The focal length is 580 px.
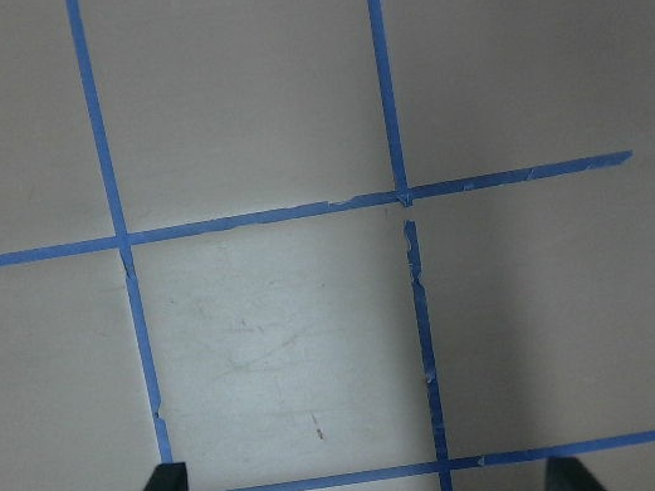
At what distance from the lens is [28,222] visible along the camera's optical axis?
1.623 feet

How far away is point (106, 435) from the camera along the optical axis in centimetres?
51.3

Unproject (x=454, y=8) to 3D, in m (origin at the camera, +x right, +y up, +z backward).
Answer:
(0.101, 0.189, -0.471)

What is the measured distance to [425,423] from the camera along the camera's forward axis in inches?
19.92

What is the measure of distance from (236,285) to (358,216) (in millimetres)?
119

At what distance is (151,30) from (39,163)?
14.6 centimetres

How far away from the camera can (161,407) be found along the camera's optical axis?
51.0cm

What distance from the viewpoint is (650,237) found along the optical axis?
486mm

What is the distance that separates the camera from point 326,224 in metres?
0.490

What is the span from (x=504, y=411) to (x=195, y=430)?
0.271 m

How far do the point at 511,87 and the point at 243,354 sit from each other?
1.033 ft

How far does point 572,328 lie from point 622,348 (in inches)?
1.83

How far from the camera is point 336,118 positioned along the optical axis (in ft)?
1.578

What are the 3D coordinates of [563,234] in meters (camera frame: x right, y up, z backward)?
(0.196, 0.009, -0.487)

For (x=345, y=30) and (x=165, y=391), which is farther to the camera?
(x=165, y=391)

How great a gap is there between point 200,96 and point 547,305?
338mm

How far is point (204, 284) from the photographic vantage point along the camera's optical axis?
49.7cm

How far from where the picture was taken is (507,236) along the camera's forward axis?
0.488 metres

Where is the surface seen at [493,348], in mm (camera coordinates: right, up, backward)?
(142, -88, -498)
